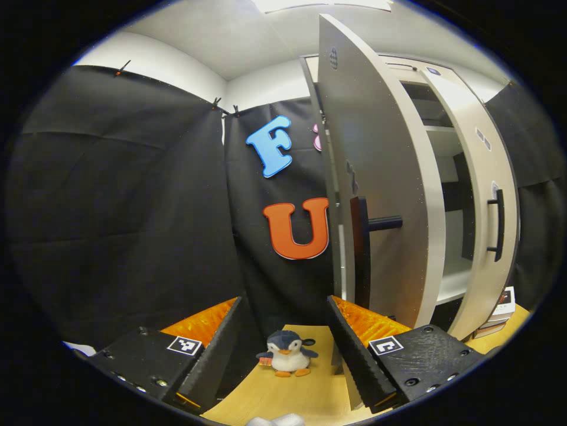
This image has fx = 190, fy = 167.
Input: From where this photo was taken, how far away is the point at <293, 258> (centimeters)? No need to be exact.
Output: 89cm
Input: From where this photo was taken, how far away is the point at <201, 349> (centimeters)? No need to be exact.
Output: 6cm
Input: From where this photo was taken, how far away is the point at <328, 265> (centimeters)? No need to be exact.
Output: 85cm
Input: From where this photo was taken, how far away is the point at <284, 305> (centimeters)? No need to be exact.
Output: 90cm
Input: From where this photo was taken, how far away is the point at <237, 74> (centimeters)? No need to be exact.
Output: 127cm
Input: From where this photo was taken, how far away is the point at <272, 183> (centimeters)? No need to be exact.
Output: 92cm
